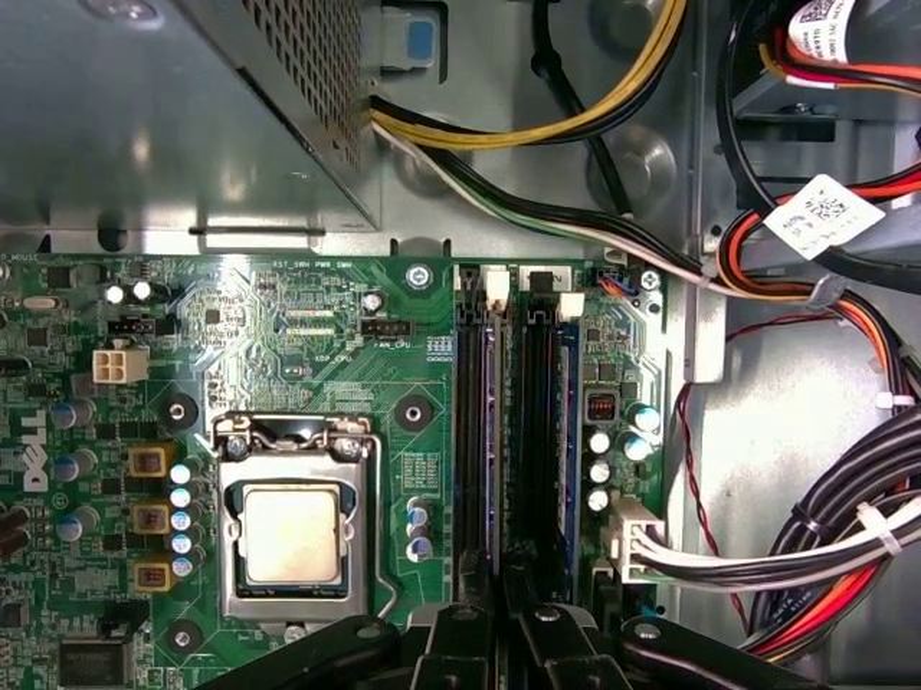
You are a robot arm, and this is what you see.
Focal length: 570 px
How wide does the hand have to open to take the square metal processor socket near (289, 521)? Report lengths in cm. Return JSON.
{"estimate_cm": 3.0}
